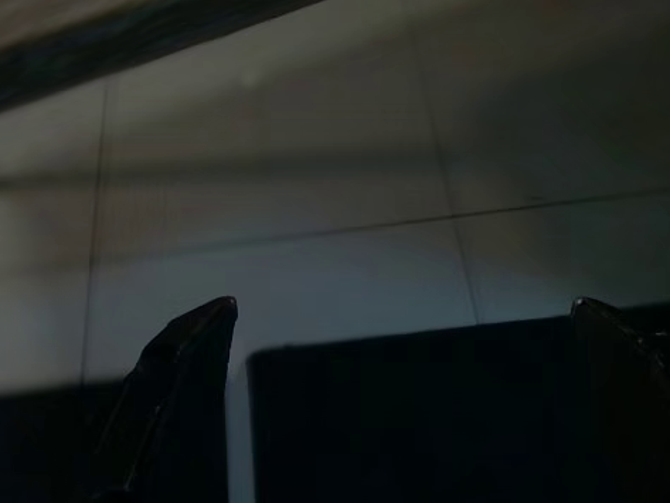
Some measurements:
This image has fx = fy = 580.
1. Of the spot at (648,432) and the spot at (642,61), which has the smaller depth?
the spot at (648,432)
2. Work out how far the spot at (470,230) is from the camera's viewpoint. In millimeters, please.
797 millimetres
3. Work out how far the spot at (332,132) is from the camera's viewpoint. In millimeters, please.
849 millimetres
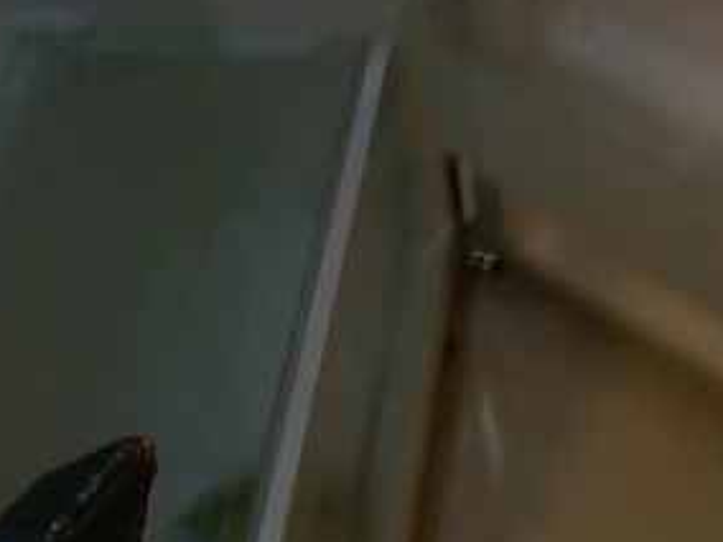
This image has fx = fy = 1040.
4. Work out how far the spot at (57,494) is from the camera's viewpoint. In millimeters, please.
90 millimetres
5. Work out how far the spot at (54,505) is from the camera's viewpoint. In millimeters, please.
86 millimetres
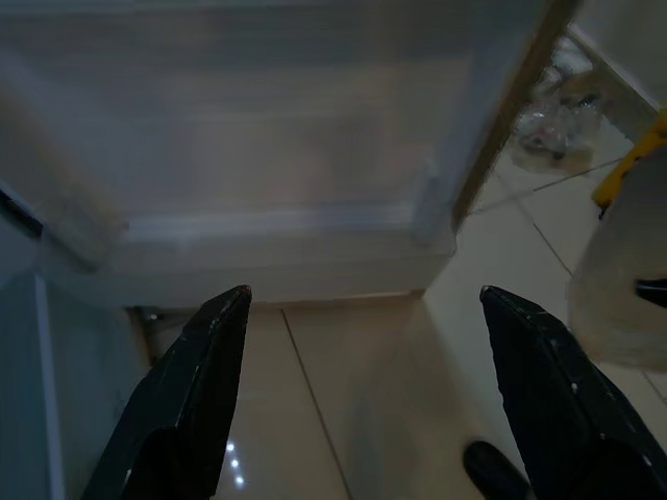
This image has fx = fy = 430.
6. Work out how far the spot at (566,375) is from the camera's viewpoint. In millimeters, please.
72 millimetres
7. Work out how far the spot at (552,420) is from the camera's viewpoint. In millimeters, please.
74 millimetres
